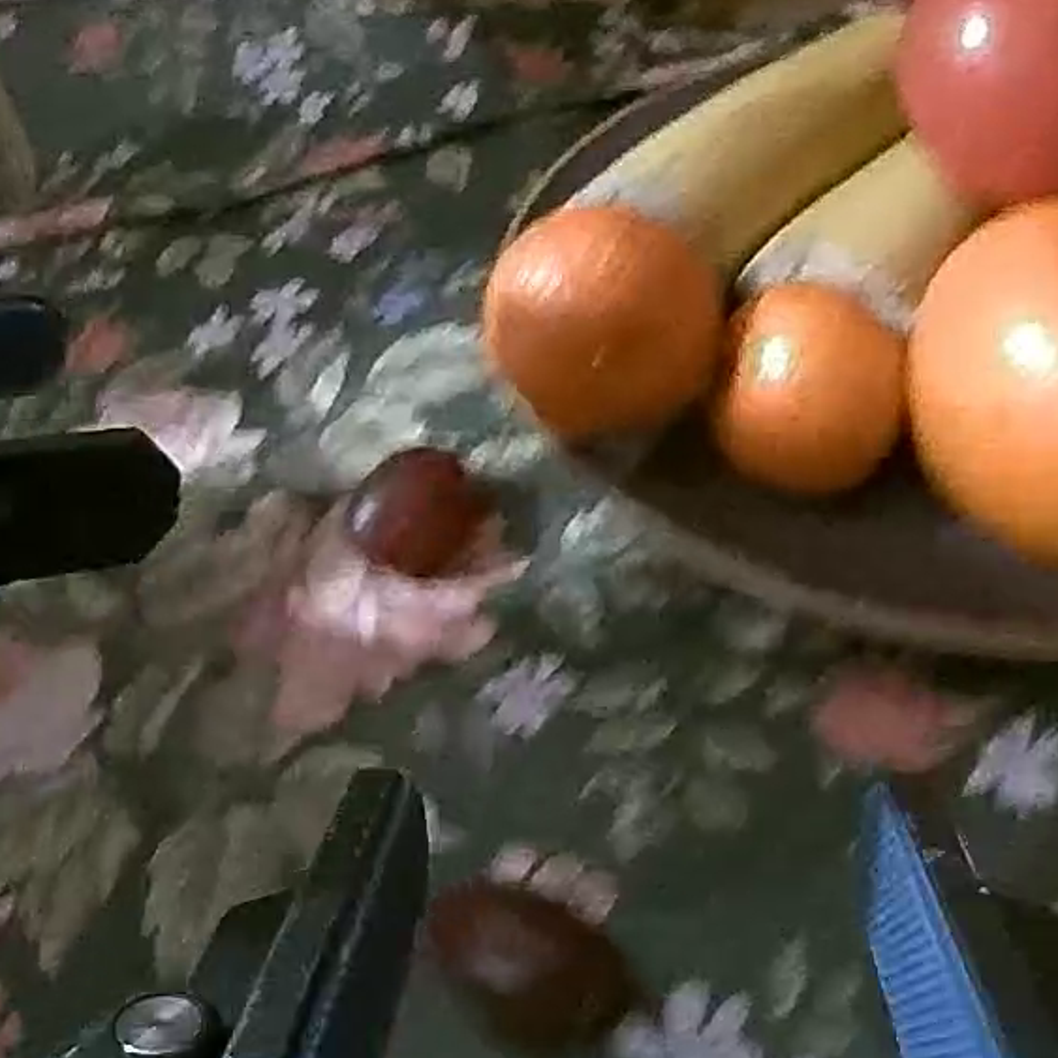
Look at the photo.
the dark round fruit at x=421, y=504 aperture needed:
2.3cm
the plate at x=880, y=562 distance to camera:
17.6cm
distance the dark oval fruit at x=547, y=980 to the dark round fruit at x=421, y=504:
9.0cm
